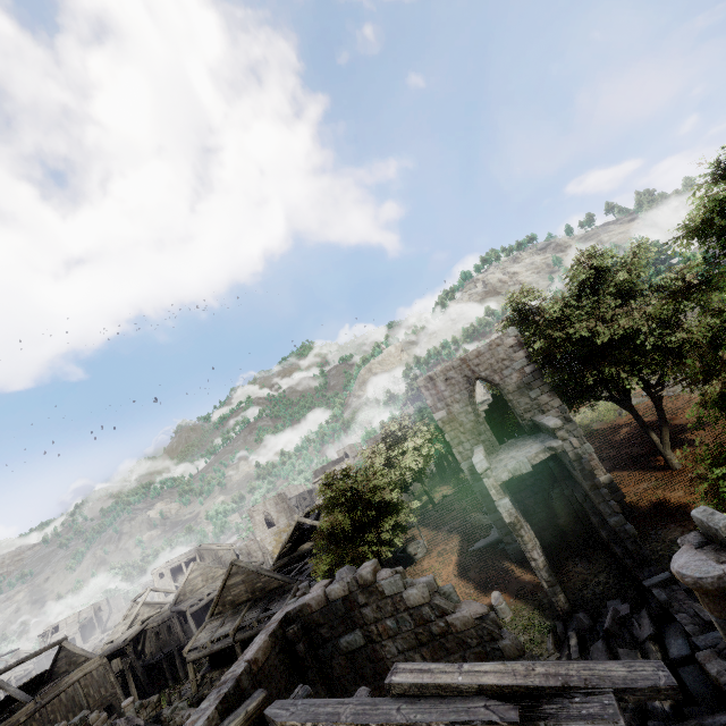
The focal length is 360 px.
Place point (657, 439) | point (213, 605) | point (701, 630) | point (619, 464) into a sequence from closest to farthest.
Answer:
point (701, 630), point (657, 439), point (619, 464), point (213, 605)

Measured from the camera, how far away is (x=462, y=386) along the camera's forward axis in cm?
1992

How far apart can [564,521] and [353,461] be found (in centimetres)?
3217

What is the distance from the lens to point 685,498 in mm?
15922

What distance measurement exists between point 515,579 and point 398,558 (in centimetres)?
878

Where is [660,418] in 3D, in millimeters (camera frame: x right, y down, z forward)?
(14984, 2768, 18266)

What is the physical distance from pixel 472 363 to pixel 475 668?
49.9 ft

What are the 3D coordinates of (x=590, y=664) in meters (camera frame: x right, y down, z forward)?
(3.57, 4.73, 5.70)

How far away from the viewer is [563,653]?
11.9 meters

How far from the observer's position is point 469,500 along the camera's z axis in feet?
93.1

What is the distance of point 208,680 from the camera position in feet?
78.6

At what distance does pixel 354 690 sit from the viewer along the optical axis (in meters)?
9.50

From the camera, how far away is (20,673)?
184 feet

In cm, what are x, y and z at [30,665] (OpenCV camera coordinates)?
(-5360, 4867, 5844)

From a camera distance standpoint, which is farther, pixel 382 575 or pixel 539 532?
pixel 539 532

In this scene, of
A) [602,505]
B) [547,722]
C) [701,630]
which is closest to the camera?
[547,722]

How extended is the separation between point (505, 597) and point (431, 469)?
1824 inches

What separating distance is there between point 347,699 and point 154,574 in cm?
6808

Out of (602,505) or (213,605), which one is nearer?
(602,505)

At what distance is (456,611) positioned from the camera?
9078 mm

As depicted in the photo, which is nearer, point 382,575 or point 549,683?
point 549,683

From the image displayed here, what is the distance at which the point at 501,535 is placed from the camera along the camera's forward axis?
18.5 meters

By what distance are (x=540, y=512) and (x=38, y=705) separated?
127 feet
